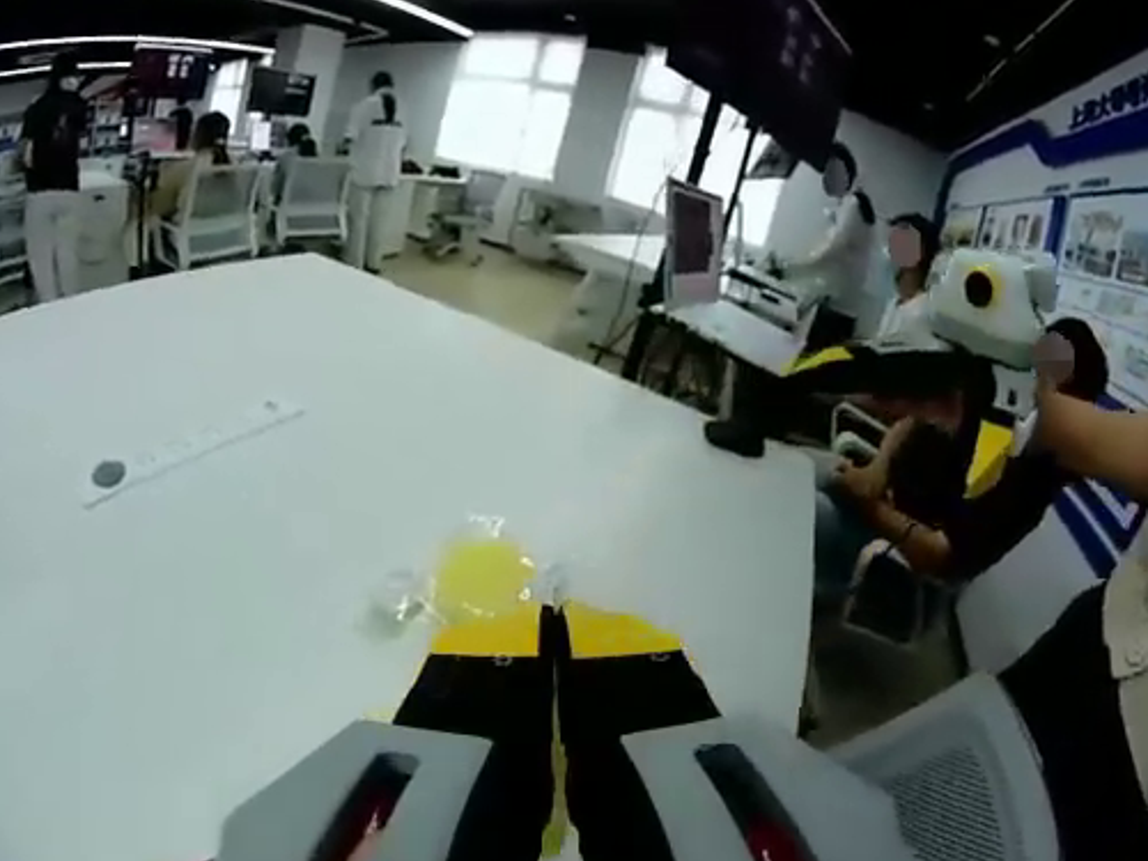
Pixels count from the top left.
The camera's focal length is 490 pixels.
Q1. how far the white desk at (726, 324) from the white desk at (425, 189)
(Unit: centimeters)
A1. ~429 cm

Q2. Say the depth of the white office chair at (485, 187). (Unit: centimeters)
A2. ~474 cm

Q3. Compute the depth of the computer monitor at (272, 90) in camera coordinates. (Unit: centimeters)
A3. ~260 cm

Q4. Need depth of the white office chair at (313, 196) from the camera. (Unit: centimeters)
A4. ~267 cm

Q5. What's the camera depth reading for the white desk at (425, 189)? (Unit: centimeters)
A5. ~447 cm

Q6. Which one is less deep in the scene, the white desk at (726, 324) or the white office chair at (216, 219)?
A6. the white desk

